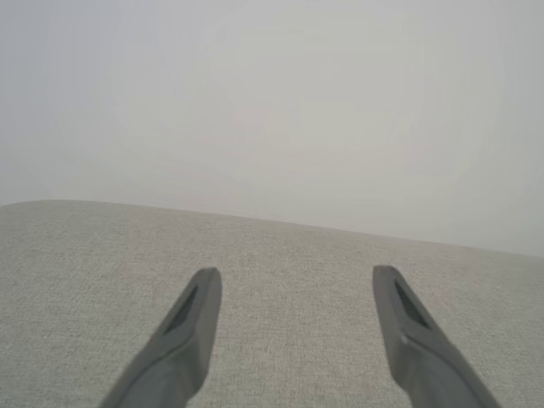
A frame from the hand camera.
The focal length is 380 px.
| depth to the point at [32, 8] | 22.1 in |
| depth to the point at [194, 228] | 18.3 in |
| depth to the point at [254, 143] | 25.1 in |
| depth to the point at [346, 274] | 15.2 in |
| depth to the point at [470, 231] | 27.8 in |
